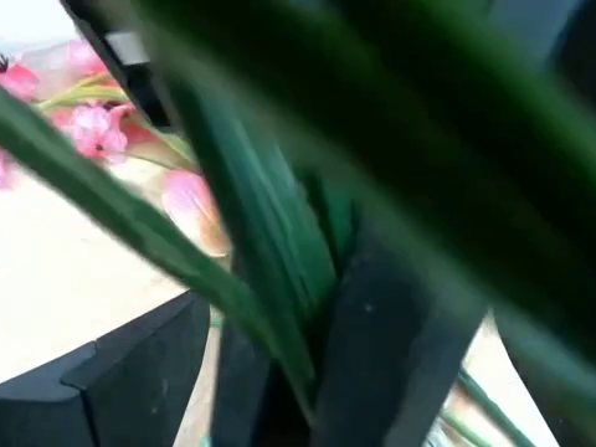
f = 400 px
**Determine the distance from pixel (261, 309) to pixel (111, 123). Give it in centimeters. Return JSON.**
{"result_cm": 18.9}

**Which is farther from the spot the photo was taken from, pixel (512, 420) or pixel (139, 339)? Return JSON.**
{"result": "pixel (512, 420)"}

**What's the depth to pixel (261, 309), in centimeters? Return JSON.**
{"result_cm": 5.9}

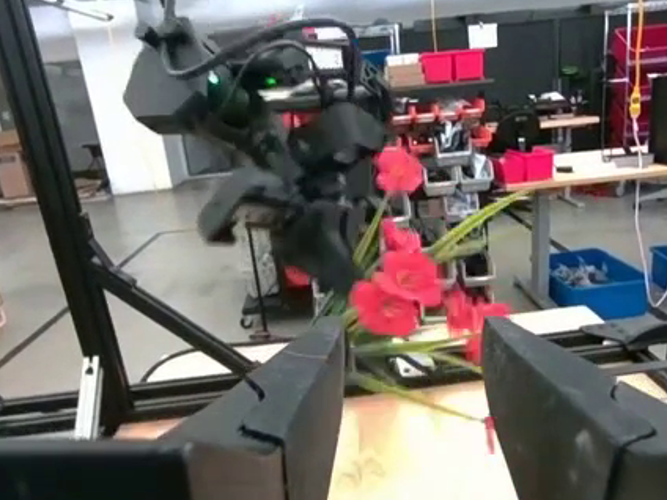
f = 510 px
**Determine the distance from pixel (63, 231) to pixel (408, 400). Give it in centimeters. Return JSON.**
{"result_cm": 48.2}

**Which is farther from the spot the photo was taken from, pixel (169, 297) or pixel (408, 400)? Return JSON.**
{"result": "pixel (169, 297)"}

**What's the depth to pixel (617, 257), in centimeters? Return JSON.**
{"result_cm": 298.5}

